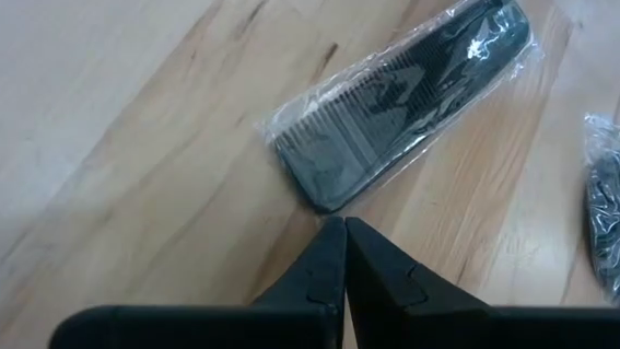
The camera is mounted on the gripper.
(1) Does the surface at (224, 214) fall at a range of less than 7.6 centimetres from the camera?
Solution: No.
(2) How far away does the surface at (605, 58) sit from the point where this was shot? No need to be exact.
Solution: The estimated depth of the surface at (605, 58) from the camera is 17 centimetres.
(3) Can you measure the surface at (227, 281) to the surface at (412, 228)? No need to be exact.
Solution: The Euclidean distance from the surface at (227, 281) to the surface at (412, 228) measures 6 centimetres.
